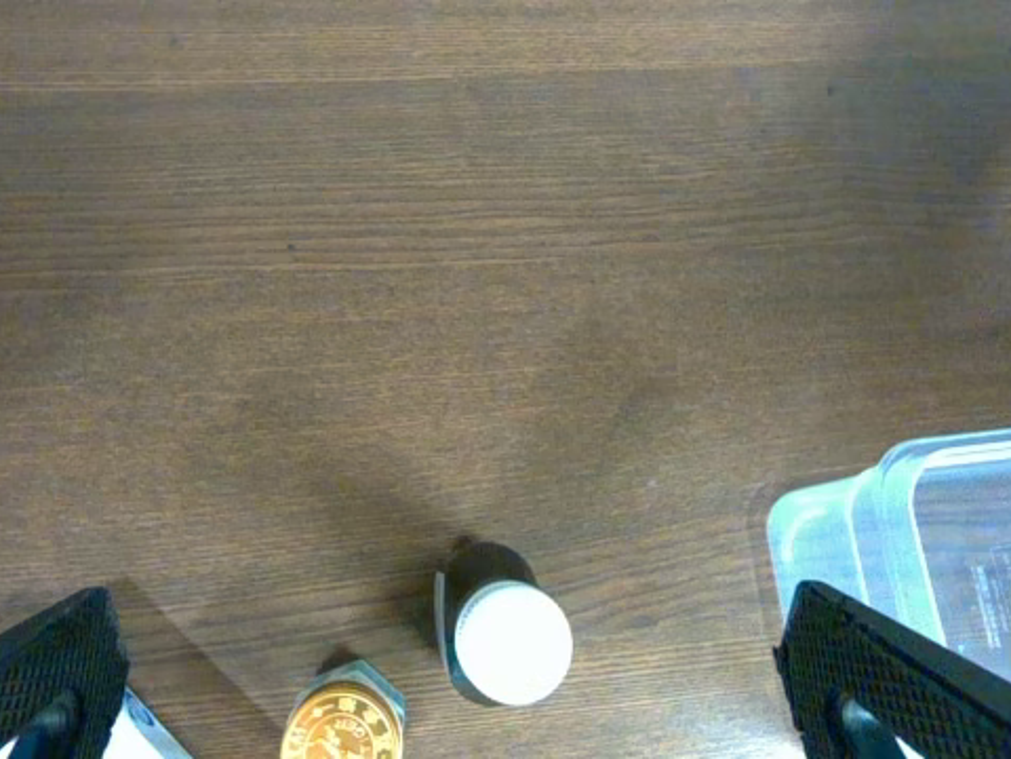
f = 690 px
To bring the container at pixel <974, 536> to the horizontal middle of the image, push it to the left.
the depth move for the white cap at pixel <514, 639> to reach the container at pixel <974, 536>, relative to the camera, is farther
The container at pixel <974, 536>, when compared with the white cap at pixel <514, 639> in the photo, sits on the right.
